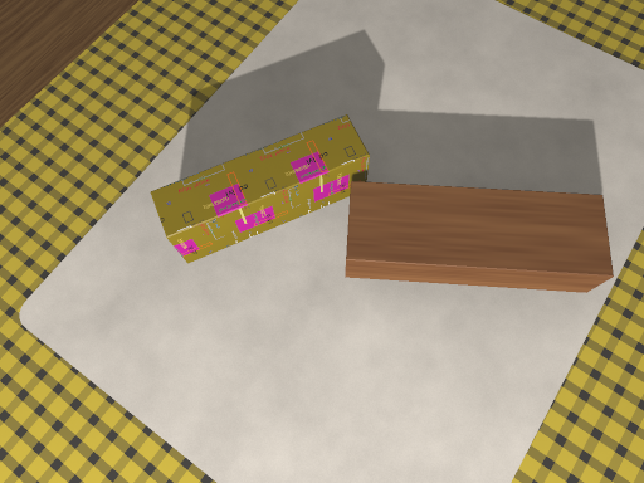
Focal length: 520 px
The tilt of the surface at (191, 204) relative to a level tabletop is 0 degrees.
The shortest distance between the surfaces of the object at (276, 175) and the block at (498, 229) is 0.6 centimetres.
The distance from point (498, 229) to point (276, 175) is 14.9 centimetres.
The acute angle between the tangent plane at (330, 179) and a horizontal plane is 90 degrees.
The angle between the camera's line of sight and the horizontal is 69 degrees.
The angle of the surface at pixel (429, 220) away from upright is 90 degrees.
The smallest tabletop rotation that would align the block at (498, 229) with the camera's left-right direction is 4 degrees.
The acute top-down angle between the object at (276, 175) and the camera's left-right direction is 24 degrees.
